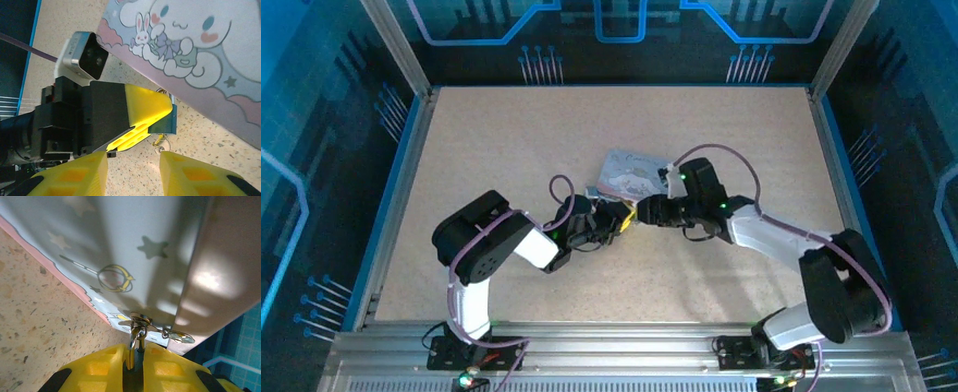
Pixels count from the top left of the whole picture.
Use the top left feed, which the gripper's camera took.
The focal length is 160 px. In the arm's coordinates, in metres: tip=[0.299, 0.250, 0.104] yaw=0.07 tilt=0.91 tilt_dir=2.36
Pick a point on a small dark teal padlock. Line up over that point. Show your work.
Small dark teal padlock: pixel (166, 121)
Going straight down, the gripper lands at: (192, 144)
Gap right in the image ≈ 0.001 m
Gap up in the image ≈ 0.023 m
Image right, in the arm's axes = (cos(yaw), sin(yaw)) = (cos(0.07), sin(0.07)) = (0.998, 0.070)
Image up, in the arm's axes = (-sin(yaw), cos(yaw)) = (-0.070, 0.998)
Move = gap right × image right + gap up × image up = 0.001 × (0.998, 0.070) + 0.023 × (-0.070, 0.998) = (-0.001, 0.023) m
Goal = tip + move = (0.299, 0.250) + (-0.001, 0.023) = (0.298, 0.273) m
Length of the move = √((-0.001)² + 0.023²) = 0.023 m
Already lined up (within 0.02 m)? 0.023 ≥ 0.02, so no
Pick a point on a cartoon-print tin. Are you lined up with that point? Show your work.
Cartoon-print tin: pixel (191, 45)
Going straight down, the gripper lands at: (192, 144)
Gap right in the image ≈ 0.033 m
Gap up in the image ≈ 0.066 m
Image right, in the arm's axes = (cos(yaw), sin(yaw)) = (cos(0.07), sin(0.07)) = (0.998, 0.070)
Image up, in the arm's axes = (-sin(yaw), cos(yaw)) = (-0.070, 0.998)
Move = gap right × image right + gap up × image up = 0.033 × (0.998, 0.070) + 0.066 × (-0.070, 0.998) = (0.028, 0.068) m
Goal = tip + move = (0.299, 0.250) + (0.028, 0.068) = (0.327, 0.318) m
Length of the move = √(0.028² + 0.068²) = 0.074 m
Lined up (within 0.02 m)? 0.074 ≥ 0.02, so no
